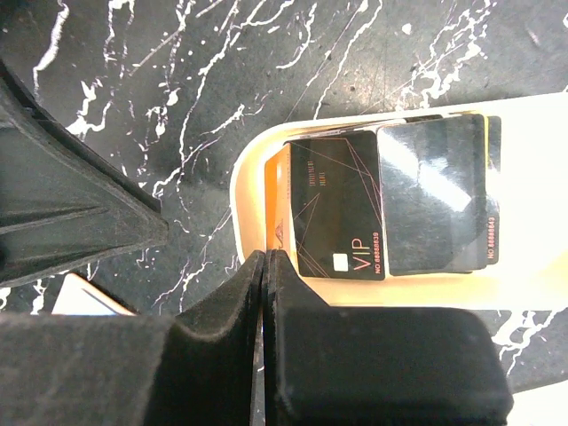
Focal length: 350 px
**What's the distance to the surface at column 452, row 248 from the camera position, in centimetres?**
About 19.4 centimetres

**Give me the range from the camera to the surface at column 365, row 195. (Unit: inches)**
About 7.6 inches

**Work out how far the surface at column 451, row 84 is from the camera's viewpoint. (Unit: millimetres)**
About 192 millimetres

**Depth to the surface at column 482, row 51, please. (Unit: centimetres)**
About 18.5 centimetres

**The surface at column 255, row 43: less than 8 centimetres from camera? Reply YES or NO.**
NO

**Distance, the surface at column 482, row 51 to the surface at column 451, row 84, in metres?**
About 0.022 metres

